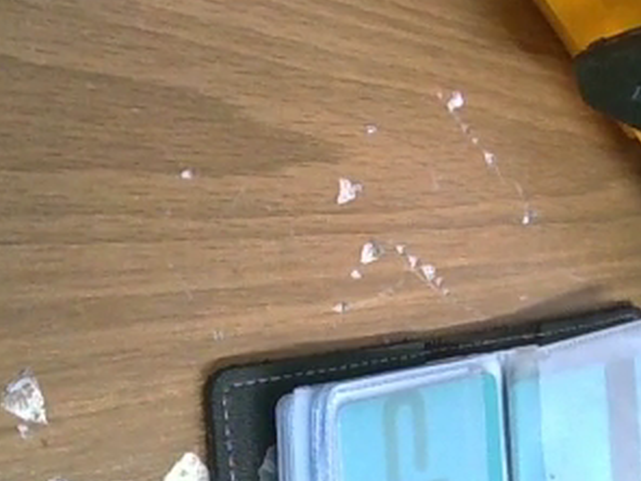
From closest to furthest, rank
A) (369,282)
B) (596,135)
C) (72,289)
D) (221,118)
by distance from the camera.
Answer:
(72,289)
(221,118)
(369,282)
(596,135)

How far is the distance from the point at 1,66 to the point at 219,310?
60 millimetres

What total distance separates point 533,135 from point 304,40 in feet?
0.269

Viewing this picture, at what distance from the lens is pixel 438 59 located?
8.44 inches

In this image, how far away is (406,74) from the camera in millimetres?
206

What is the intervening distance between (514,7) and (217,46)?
101mm

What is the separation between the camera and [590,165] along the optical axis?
0.833ft

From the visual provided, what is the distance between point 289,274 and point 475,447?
0.061 meters

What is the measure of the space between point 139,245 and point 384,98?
7.3cm

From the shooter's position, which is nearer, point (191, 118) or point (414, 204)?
point (191, 118)

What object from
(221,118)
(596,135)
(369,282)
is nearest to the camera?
(221,118)

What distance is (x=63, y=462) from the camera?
0.148 meters

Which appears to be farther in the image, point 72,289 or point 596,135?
point 596,135

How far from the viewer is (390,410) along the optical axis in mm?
181

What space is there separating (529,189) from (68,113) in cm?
13.1

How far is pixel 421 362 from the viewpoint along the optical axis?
0.644ft

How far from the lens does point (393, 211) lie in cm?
20.0

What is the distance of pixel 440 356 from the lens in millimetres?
203

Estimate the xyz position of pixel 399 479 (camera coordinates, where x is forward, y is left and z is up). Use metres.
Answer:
(0.180, -0.017, -0.051)

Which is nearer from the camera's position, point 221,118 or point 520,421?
point 221,118

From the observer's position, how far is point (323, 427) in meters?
0.168

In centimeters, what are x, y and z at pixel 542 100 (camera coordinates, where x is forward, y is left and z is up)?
(24.1, -6.4, 4.0)

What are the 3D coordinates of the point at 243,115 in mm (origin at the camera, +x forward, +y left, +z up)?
(176, 16, 26)
